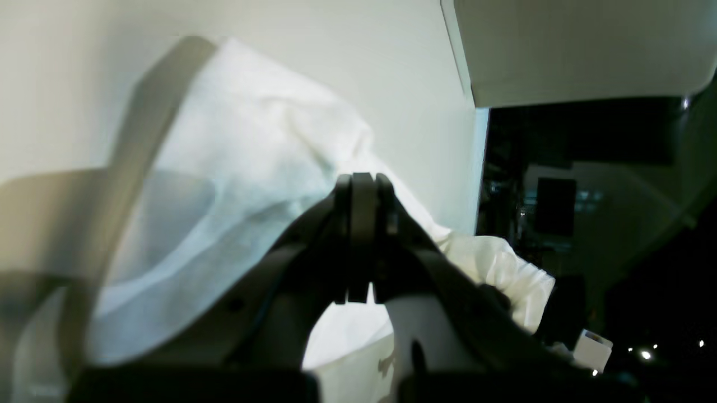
* **far object the surface at <63, 312> vs the t-shirt at <252, 168>:** the t-shirt at <252, 168>
* **nearer of the surface at <181, 18> and the surface at <394, 130>:** the surface at <181, 18>
* **the surface at <60, 327> depth value:** 11.3 cm
* **the surface at <377, 268> range from camera:** 10.0 cm
* **depth of the surface at <31, 92>:** 10.2 cm
